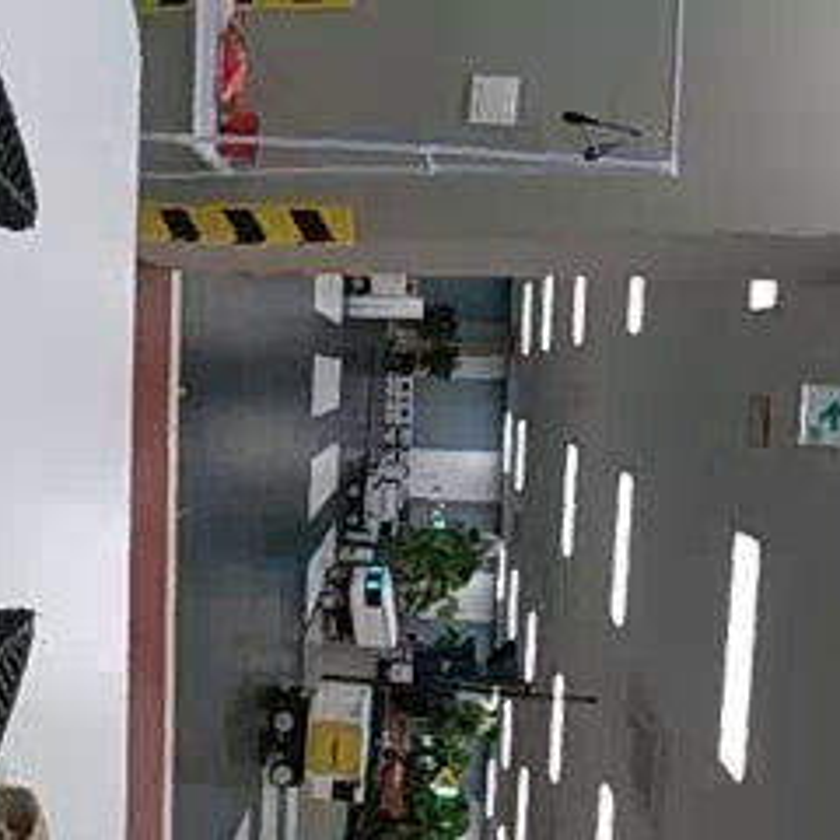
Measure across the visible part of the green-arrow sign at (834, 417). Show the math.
Actual size ≈ 22.1 cm
Edge pixels: (834, 386), (834, 446)
Apparent size = 446 - 386 = 60 px
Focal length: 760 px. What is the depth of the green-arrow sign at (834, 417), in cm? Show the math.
Depth = focal length · actual size / apparent size = 760 · 22.1 / 60 = 279.9 cm
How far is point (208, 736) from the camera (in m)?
3.89
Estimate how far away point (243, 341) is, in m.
4.37
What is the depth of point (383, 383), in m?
12.13
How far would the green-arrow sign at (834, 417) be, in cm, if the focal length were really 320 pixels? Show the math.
Depth = focal length · actual size / apparent size = 320 · 22.1 / 60 = 117.9 cm
